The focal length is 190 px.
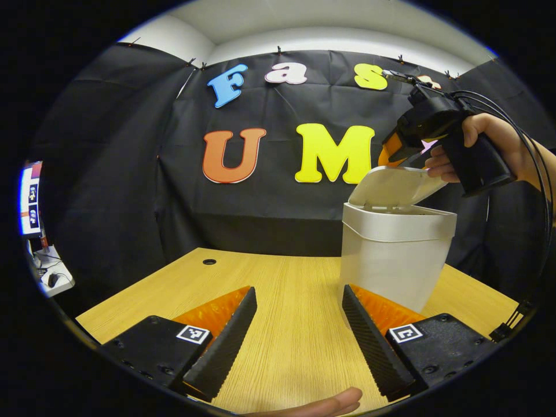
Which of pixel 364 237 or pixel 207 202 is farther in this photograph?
pixel 207 202

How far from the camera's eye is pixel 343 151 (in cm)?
70.8

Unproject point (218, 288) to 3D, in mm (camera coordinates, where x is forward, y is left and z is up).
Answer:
(437, 166, -240)

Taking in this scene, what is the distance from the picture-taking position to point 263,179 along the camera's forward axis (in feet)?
2.444

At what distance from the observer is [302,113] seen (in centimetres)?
72.5

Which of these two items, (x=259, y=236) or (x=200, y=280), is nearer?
(x=200, y=280)

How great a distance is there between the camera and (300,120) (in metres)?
0.726

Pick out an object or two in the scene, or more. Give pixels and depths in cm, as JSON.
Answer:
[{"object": "bin", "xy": [394, 255], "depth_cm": 21.8}, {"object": "table", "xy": [287, 301], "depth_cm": 39.1}]

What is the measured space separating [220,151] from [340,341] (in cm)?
84.8

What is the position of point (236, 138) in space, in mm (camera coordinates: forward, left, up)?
(755, 194, 351)

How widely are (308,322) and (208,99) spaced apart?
3.637 feet

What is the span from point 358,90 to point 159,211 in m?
1.180

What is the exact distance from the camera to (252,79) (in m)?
0.739

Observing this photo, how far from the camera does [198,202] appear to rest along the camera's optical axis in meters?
0.770

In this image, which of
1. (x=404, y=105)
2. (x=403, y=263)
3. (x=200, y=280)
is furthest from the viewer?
(x=404, y=105)

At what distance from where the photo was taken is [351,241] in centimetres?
30.1

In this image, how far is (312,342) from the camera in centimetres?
24.5

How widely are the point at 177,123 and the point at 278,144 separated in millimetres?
574
